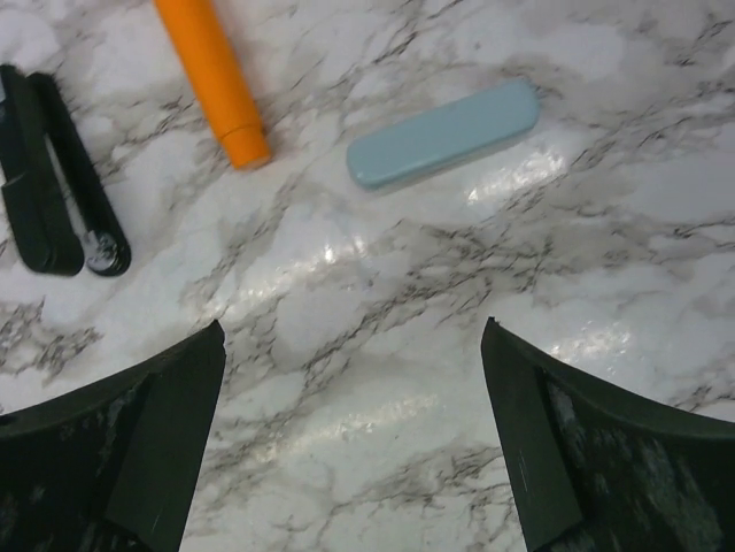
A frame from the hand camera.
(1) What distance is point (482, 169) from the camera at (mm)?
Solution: 276
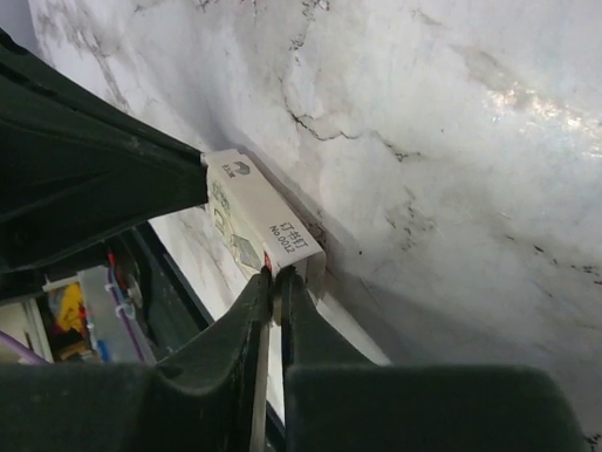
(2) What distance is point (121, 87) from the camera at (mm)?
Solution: 293
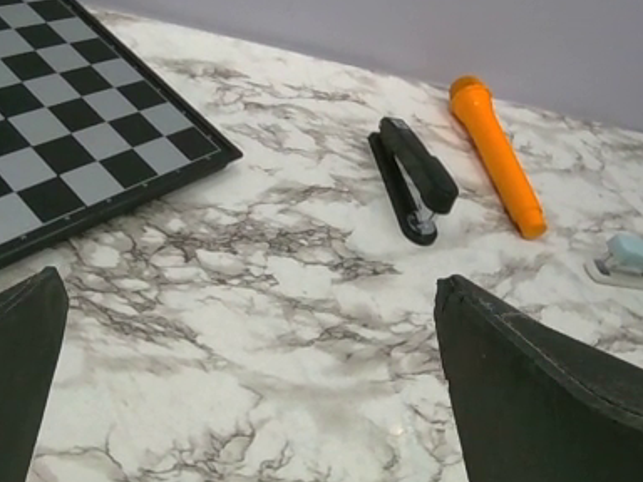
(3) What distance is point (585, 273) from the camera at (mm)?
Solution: 701
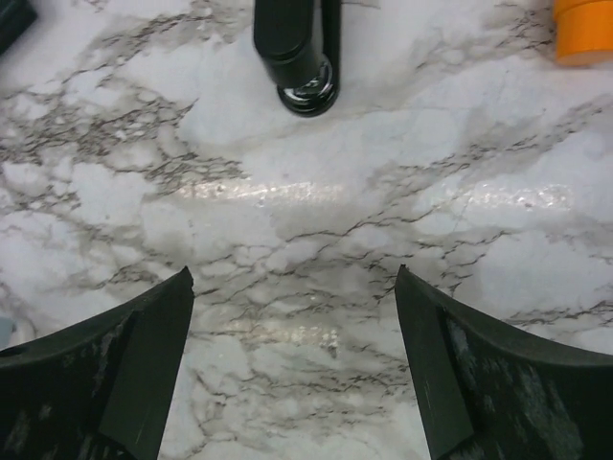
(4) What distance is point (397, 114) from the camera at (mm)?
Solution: 209
